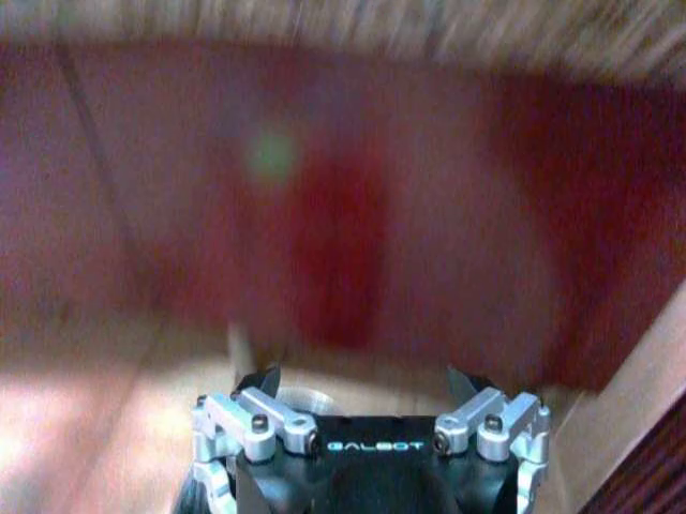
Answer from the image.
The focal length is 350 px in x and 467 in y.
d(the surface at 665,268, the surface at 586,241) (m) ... 0.100
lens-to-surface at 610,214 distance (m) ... 0.391
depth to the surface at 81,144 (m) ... 0.423
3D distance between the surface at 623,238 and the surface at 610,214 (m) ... 0.036
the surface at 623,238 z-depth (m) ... 0.406
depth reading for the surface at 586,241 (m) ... 0.416
